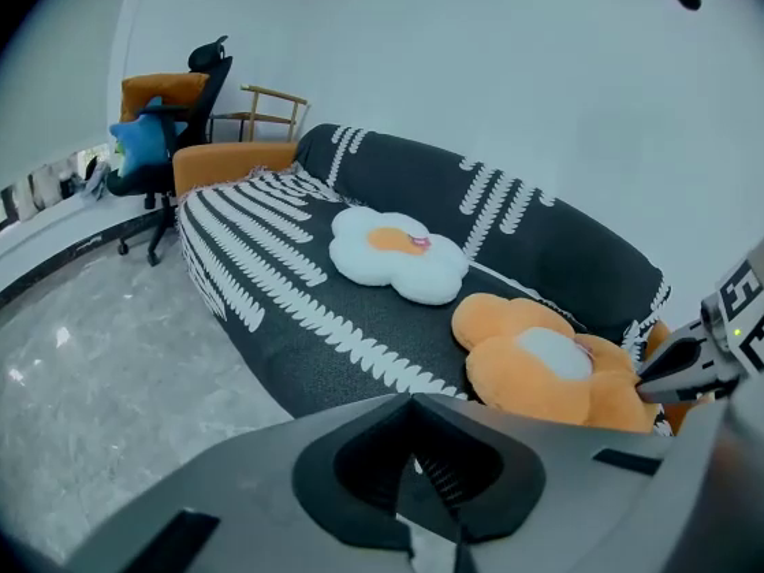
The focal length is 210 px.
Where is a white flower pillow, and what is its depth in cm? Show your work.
Location: (376, 249)
Edge pixels: (334, 234), (463, 275)
Apparent size = sqrt((463 - 334)^2 + (275 - 234)^2) = 135 px
Actual size: about 26.5 cm
Depth = focal length * actual size / apparent size = 210 * 26.5 / 135 = 41.2 cm
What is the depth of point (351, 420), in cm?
7.5
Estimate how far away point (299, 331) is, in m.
0.266
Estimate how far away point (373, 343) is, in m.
0.278
